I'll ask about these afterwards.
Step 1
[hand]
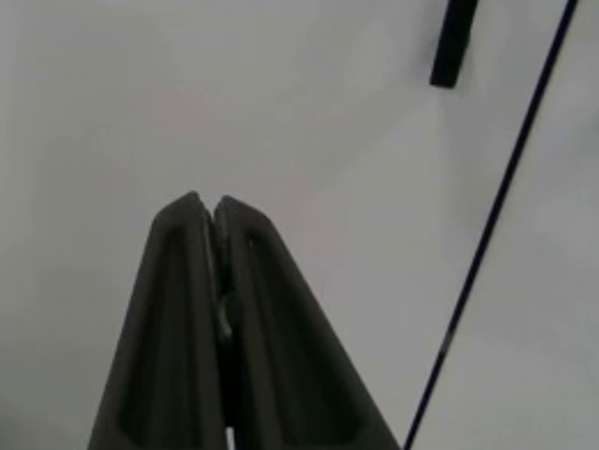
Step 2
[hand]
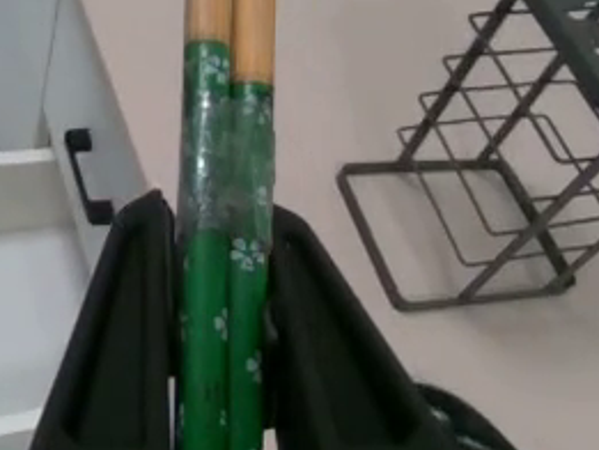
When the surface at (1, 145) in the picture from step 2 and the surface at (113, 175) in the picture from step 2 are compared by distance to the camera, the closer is the surface at (113, 175) in the picture from step 2.
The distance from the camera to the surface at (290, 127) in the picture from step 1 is 37.6 cm.
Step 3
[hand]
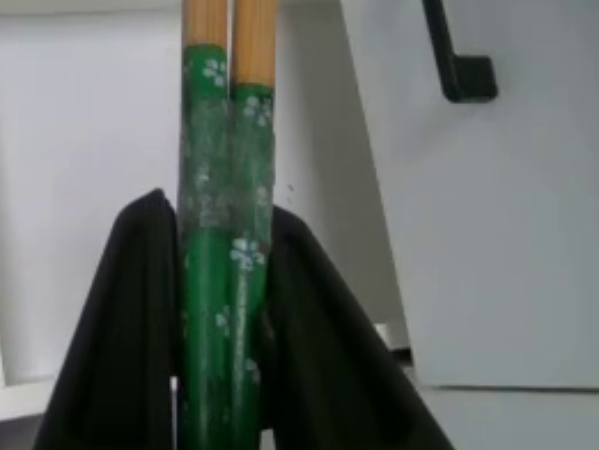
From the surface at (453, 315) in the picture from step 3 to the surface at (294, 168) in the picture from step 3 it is 24.9 cm.
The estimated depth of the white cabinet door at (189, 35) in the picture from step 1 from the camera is 36.1 cm.
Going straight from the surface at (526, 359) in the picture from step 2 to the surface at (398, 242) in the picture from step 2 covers 11.3 cm.
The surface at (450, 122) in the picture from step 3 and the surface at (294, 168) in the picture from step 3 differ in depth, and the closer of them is the surface at (450, 122) in the picture from step 3.
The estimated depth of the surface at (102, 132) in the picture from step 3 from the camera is 58.1 cm.
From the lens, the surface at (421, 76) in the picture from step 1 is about 34.4 cm away.
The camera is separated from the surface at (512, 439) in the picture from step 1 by 45.6 cm.
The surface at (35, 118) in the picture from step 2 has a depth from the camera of 83.9 cm.
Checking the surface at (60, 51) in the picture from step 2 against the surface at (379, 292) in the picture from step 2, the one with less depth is the surface at (379, 292) in the picture from step 2.
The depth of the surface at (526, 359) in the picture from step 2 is 52.4 cm.
